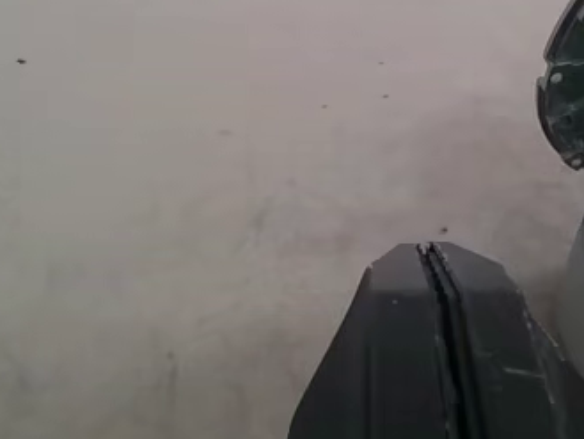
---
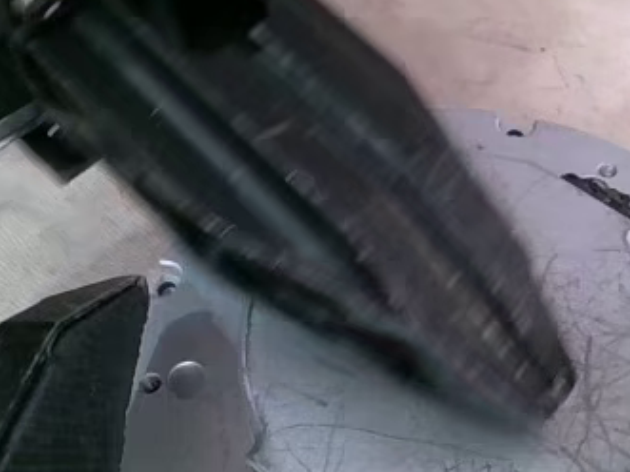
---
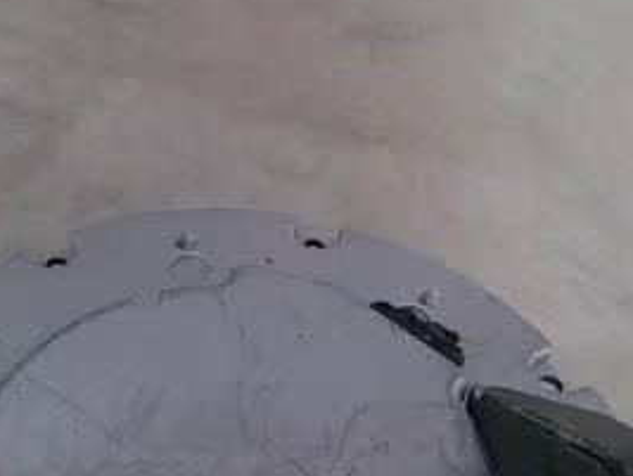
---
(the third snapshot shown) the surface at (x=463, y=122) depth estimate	19.6 centimetres
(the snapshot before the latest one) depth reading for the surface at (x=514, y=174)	11.0 centimetres
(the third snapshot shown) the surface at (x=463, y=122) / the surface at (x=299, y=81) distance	3.3 centimetres
